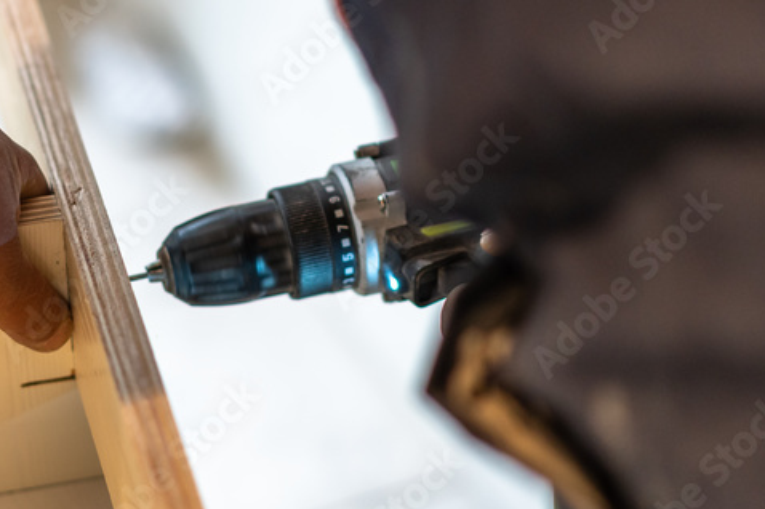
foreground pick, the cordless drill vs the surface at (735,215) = The surface at (735,215).
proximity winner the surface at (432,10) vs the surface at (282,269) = The surface at (432,10).
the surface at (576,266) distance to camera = 15.4 in.
